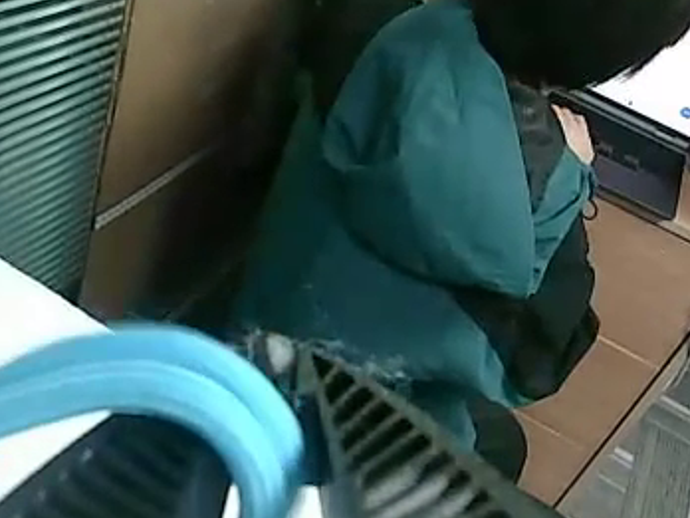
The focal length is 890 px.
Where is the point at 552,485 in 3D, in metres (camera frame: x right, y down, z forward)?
(0.375, 0.409, 1.642)

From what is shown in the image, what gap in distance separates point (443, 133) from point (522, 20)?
146mm

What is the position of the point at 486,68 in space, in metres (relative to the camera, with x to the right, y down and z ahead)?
(0.150, -0.202, 0.943)

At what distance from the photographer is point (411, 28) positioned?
98.1 centimetres

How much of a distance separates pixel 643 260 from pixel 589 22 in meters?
0.559

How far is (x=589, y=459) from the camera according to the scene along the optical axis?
1584mm

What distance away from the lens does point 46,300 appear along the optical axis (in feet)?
1.744

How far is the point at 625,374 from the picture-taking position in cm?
147.1

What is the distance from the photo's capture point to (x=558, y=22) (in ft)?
2.995

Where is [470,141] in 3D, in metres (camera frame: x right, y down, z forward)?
(0.131, -0.121, 0.925)

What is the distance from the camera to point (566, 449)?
1.593 meters

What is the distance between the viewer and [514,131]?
933mm

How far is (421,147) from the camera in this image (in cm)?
92.4

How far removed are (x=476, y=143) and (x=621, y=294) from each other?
1.928ft

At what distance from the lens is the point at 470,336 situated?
100.9 centimetres

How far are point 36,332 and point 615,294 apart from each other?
3.544ft
